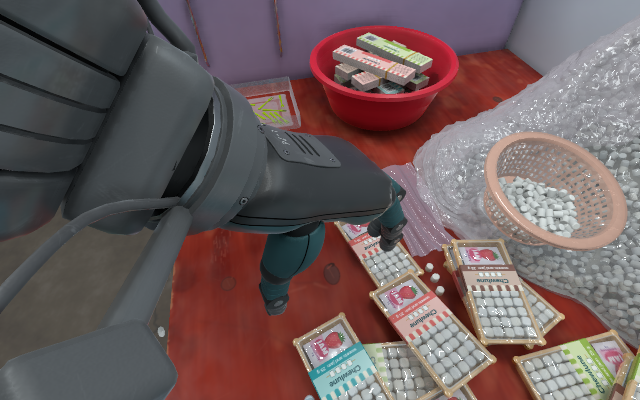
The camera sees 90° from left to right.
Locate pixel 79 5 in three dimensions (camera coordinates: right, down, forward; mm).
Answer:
(-50, -40, 66)

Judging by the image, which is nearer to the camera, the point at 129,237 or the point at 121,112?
the point at 121,112

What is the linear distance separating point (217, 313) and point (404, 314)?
24.6 cm

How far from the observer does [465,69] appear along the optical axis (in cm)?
81.3

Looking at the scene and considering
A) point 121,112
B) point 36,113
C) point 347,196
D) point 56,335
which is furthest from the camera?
point 56,335

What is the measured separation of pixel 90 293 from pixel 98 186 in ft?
4.734

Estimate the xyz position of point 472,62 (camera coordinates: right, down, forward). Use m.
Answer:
(0.398, -0.359, 0.834)

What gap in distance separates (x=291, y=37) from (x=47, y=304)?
1.319 m

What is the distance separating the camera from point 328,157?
16.5 centimetres

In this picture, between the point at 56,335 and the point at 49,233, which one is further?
the point at 49,233

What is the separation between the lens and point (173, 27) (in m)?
0.110

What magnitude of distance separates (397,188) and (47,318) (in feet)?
4.857

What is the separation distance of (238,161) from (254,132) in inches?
0.56

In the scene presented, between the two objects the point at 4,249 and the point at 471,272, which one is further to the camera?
the point at 4,249

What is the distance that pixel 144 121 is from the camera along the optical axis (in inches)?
3.76

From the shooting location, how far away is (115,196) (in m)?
0.098

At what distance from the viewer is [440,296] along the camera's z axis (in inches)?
17.24

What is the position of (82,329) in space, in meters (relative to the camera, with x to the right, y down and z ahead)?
(-0.849, 0.463, 1.142)

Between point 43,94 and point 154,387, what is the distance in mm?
66

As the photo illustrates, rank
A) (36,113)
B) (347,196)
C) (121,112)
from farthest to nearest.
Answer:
(347,196)
(121,112)
(36,113)

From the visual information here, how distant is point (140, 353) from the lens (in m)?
0.064

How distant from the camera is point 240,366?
0.390 meters

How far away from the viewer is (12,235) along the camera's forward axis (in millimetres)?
79
